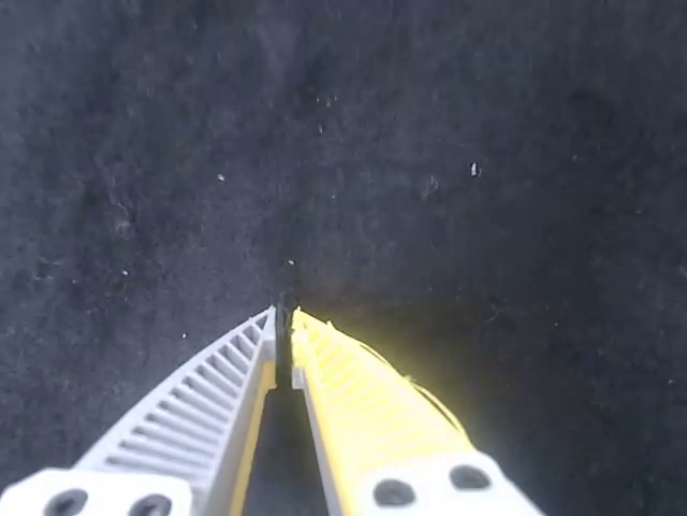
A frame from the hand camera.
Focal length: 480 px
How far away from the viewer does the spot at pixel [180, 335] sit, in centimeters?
The spot at pixel [180, 335] sits about 14.1 centimeters away.
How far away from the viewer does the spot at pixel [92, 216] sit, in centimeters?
The spot at pixel [92, 216] sits about 14.6 centimeters away.
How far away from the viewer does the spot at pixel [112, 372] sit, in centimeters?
The spot at pixel [112, 372] sits about 13.9 centimeters away.
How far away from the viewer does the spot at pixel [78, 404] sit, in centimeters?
The spot at pixel [78, 404] sits about 13.7 centimeters away.
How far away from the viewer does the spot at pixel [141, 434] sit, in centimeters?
The spot at pixel [141, 434] sits about 8.7 centimeters away.
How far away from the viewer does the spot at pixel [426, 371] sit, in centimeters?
The spot at pixel [426, 371] sits about 14.1 centimeters away.
